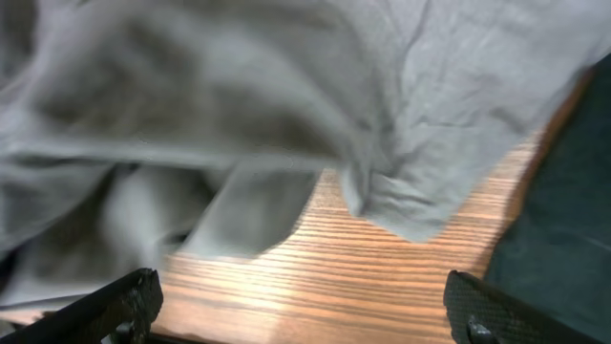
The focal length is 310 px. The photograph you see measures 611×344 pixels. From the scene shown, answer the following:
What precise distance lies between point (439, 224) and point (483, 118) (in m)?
0.08

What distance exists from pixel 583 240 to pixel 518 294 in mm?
62

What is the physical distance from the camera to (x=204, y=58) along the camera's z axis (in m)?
0.21

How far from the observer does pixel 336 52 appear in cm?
18.6

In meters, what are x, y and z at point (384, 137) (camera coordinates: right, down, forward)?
(0.054, -0.022, 0.204)

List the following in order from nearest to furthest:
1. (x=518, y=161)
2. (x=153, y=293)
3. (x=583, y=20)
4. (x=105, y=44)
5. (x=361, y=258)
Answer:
(x=153, y=293) → (x=583, y=20) → (x=518, y=161) → (x=105, y=44) → (x=361, y=258)

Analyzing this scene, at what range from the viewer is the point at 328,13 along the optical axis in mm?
177

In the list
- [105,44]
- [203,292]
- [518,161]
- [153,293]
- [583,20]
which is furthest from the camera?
[203,292]

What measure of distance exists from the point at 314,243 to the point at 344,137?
0.339 feet

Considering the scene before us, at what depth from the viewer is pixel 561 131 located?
0.17 m

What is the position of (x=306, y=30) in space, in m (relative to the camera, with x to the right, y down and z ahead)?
(0.003, -0.084, 0.184)

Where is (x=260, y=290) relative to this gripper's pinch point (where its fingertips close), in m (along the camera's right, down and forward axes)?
(-0.044, 0.088, 0.226)

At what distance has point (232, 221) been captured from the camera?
0.23m

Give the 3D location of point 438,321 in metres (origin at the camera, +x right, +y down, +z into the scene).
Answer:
(0.121, 0.134, 0.274)

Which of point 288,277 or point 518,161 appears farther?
point 288,277

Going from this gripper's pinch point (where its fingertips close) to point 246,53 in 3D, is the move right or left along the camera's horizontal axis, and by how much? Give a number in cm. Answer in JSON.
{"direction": "left", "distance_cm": 3.6}

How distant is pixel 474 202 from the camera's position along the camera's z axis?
8.26 inches

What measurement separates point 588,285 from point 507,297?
211 mm

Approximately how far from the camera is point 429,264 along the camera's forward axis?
0.806 ft

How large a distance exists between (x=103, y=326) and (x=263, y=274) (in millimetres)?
246

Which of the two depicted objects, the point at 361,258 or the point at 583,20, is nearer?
the point at 583,20

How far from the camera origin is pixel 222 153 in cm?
22.2

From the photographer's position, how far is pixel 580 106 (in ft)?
0.54

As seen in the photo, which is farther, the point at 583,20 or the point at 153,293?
the point at 583,20

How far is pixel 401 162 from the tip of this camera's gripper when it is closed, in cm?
13.9

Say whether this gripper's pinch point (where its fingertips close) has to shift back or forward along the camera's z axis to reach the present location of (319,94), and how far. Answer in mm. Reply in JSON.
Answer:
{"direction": "forward", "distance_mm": 107}
